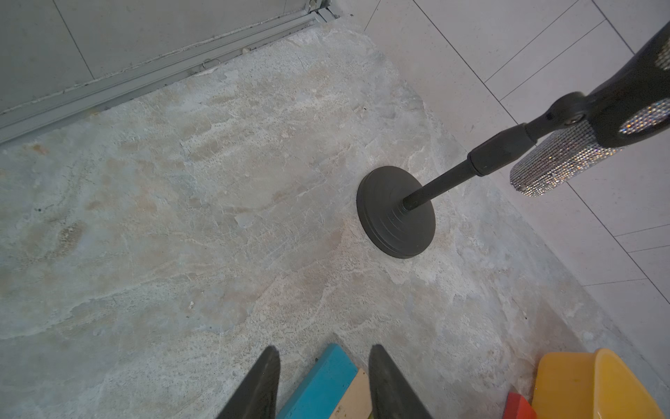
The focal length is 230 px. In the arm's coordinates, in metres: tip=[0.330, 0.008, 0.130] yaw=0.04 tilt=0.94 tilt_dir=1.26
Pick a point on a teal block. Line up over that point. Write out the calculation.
Teal block: at (322, 384)
Where the gripper would land: (265, 338)
Error right in the picture ~ 0.047 m
Error up in the picture ~ -0.032 m
Picture right, in the arm's axes = (cos(yaw), sin(yaw)) = (cos(0.04), sin(0.04)) = (0.999, 0.040)
Picture up, in the arm's axes = (-sin(yaw), cos(yaw)) = (-0.040, 0.999)
Move = error right * picture right + error up * picture up = 0.047 * (0.999, 0.040) + (-0.032) * (-0.040, 0.999) = (0.048, -0.030) m
Target = tip + move = (0.330, 0.008) + (0.048, -0.030) = (0.378, -0.022) m
Length of the move = sqrt(0.048**2 + (-0.030)**2) = 0.057 m
Already lined up (within 0.02 m)? 0.057 >= 0.02, so no
